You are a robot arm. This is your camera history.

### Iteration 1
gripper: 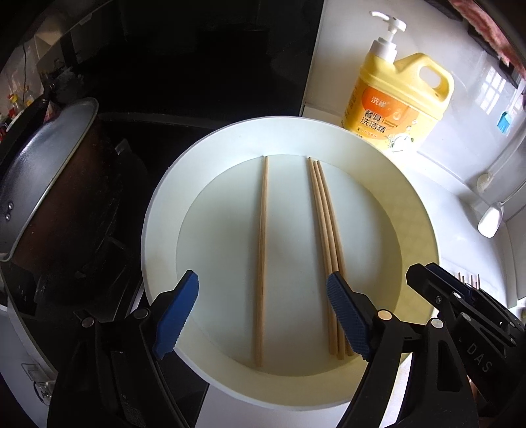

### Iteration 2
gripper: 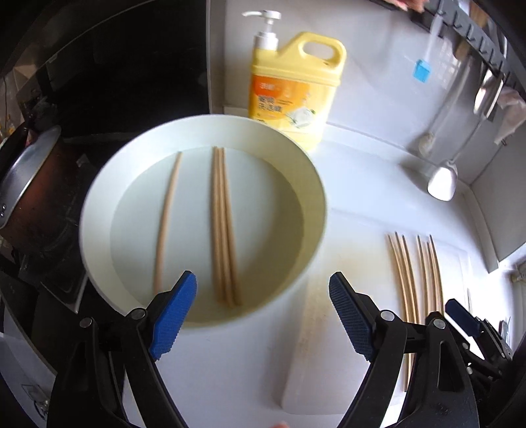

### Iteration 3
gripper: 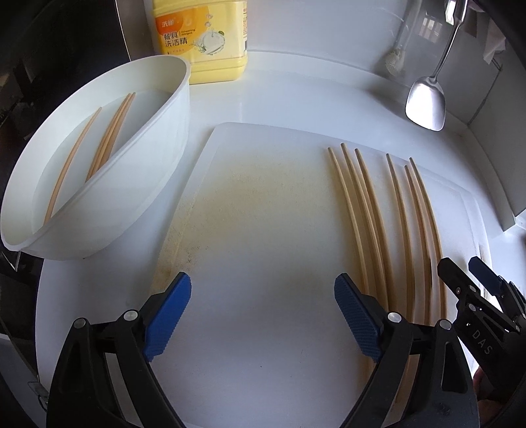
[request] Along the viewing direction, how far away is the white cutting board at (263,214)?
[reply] From the viewpoint of this photo, the white cutting board at (263,214) is 150 millimeters away.
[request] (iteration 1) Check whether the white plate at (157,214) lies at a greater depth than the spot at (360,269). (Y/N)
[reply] N.
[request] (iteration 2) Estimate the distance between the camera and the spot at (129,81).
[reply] Along the camera's viewing axis, the spot at (129,81) is 247 millimeters out.
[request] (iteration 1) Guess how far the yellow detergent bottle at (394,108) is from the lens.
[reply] The yellow detergent bottle at (394,108) sits 193 millimeters from the camera.
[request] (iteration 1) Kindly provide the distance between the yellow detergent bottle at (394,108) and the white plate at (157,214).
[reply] Between the yellow detergent bottle at (394,108) and the white plate at (157,214), the distance is 300 millimeters.
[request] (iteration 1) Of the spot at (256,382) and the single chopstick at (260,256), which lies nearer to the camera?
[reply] Comparing how far the spot at (256,382) and the single chopstick at (260,256) are from the camera, the nearer is the spot at (256,382).
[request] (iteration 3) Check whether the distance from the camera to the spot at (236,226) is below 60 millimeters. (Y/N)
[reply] N.
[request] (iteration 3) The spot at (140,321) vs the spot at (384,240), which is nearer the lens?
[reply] In the comparison between the spot at (140,321) and the spot at (384,240), the closer to the camera is the spot at (140,321).
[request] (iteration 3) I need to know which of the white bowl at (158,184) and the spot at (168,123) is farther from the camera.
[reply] For the white bowl at (158,184) versus the spot at (168,123), the deeper object is the white bowl at (158,184).
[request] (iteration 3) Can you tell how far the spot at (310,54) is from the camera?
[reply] The camera is separated from the spot at (310,54) by 264 millimeters.
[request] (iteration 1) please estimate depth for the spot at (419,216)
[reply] The distance from the camera to the spot at (419,216) comes out to 184 millimeters.
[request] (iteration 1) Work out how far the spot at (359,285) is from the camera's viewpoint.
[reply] The estimated depth of the spot at (359,285) from the camera is 188 millimeters.
